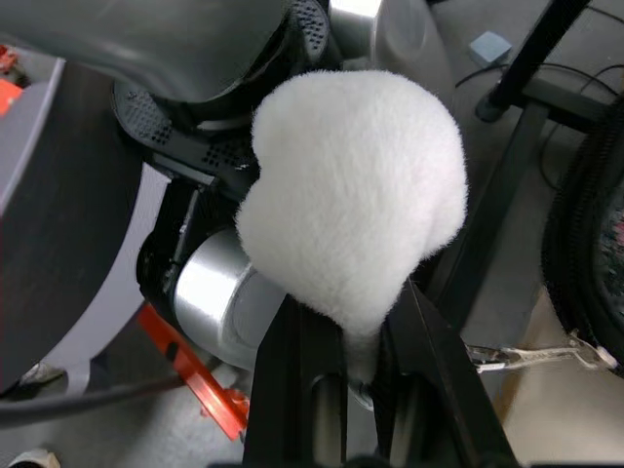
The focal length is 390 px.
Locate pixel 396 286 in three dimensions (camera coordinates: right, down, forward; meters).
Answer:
(0.015, 0.009, 0.064)

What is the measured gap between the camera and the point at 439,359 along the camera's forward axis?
6.4 cm

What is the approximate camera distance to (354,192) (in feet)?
0.194

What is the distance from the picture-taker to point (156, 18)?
0.398 feet

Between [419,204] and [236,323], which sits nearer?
[419,204]

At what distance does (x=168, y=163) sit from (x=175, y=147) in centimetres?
1.2

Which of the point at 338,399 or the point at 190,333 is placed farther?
the point at 190,333

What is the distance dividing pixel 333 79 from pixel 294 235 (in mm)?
28

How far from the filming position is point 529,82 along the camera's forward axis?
0.721m

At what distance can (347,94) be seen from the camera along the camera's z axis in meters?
0.063

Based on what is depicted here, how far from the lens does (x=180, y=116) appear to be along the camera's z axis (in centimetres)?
21.1

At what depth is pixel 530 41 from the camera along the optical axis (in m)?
0.634

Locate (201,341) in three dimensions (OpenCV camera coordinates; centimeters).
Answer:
(-6.7, 6.9, 24.8)

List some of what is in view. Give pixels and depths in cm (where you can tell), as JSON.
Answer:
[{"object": "white plush keychain", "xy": [351, 196], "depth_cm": 5.9}, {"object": "metal clasp", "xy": [530, 353]}]

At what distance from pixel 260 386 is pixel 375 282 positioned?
2.5 centimetres

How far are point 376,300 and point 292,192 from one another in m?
0.023

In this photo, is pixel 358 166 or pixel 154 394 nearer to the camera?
pixel 358 166

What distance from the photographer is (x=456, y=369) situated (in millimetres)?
64
